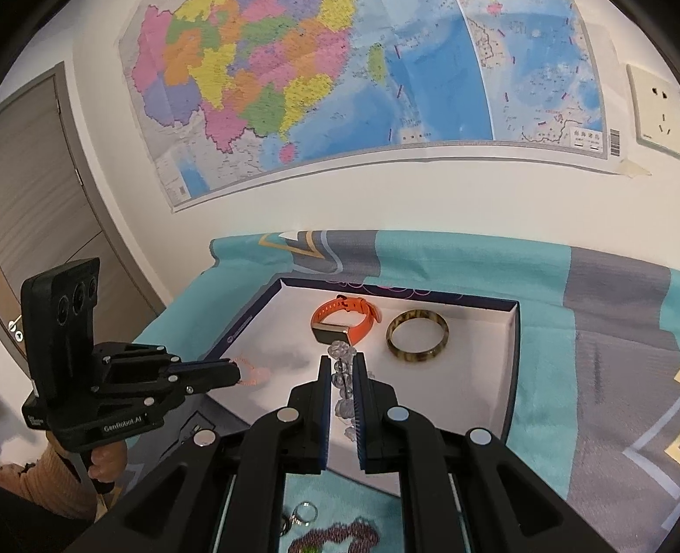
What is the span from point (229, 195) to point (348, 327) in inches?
15.50

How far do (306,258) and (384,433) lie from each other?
396 millimetres

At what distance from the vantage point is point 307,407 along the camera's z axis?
0.266ft

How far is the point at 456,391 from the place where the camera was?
19.1 cm

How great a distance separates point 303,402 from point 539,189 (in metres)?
0.298

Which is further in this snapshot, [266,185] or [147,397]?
[266,185]

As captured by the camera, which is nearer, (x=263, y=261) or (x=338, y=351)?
(x=338, y=351)

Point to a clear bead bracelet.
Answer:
(344,379)

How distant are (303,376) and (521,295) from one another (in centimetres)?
26.2

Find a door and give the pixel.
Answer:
[36,205]

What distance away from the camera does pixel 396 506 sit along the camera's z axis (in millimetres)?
130

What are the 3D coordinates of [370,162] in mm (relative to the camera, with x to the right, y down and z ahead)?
(38, -143, 312)

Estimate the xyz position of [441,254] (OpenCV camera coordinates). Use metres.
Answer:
(0.125, -0.028, 0.311)

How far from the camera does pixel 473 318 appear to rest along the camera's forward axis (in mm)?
240

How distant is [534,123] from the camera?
0.181m

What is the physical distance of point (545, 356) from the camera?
0.589 feet

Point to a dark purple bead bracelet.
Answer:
[338,539]

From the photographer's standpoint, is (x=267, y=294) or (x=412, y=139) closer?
(x=412, y=139)

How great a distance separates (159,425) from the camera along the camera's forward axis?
113 mm

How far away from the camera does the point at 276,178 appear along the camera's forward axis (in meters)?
0.402
